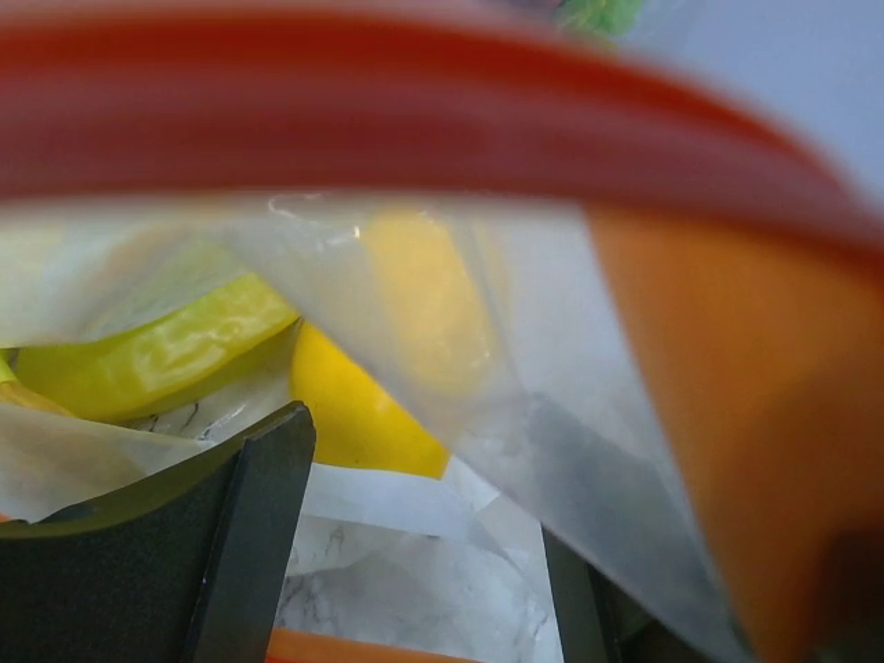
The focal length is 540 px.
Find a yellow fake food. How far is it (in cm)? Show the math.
Location: (152, 369)
Endpoints: (150, 324), (177, 407)
Size in pixels = √((177 − 150)² + (407 − 324)²) = 87 px
True size ≈ 2.8 cm
Distance from the camera = focal length × true size / size in pixels = 540 × 2.8 / 87 = 17.4 cm
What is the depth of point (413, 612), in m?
0.173
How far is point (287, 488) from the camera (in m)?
0.122
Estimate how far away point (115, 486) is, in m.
0.153
